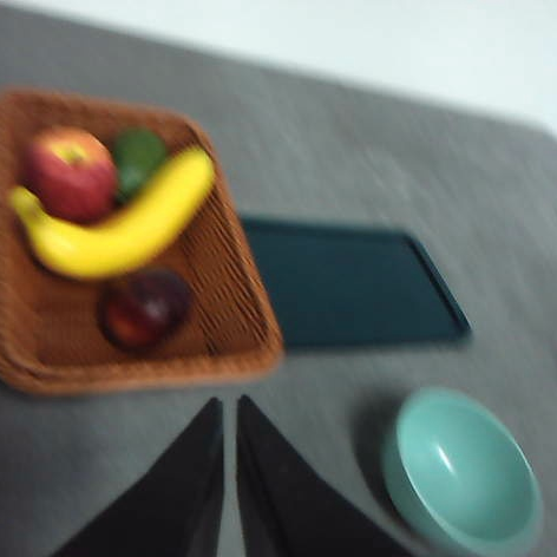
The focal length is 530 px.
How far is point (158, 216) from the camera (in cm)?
43.0
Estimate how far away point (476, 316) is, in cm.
60.5
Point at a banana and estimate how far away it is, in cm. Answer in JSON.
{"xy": [123, 223], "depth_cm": 41.7}
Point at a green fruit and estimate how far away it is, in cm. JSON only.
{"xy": [141, 155], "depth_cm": 45.9}
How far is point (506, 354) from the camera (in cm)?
58.2
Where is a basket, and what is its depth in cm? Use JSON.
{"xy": [21, 355], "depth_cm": 31.1}
